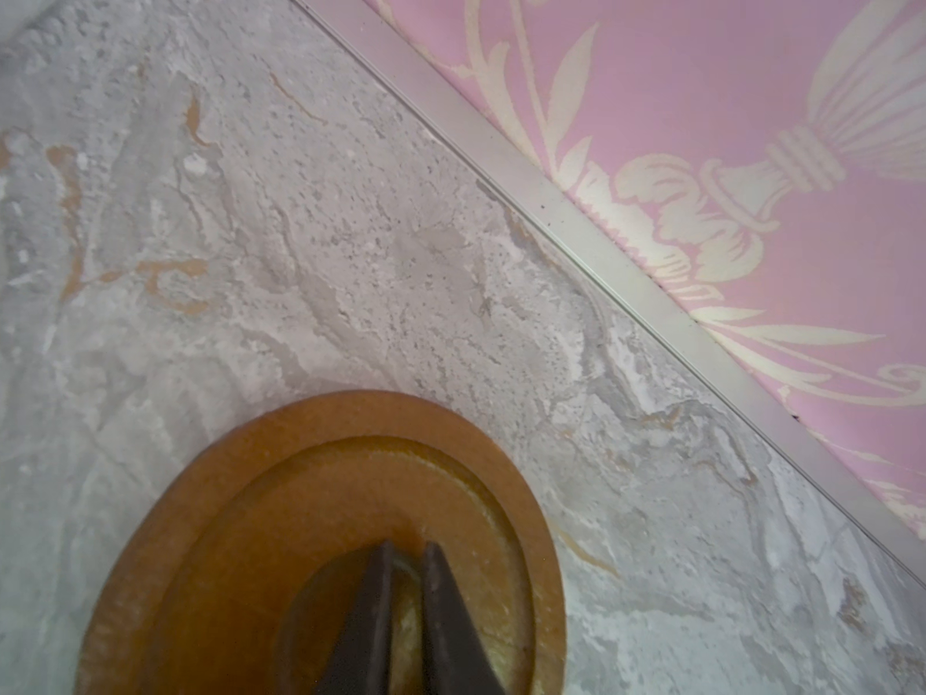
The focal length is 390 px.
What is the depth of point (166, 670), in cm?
7.7
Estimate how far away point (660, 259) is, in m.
0.170
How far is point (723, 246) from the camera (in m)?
0.151
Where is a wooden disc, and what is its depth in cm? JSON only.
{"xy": [233, 580], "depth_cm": 8.3}
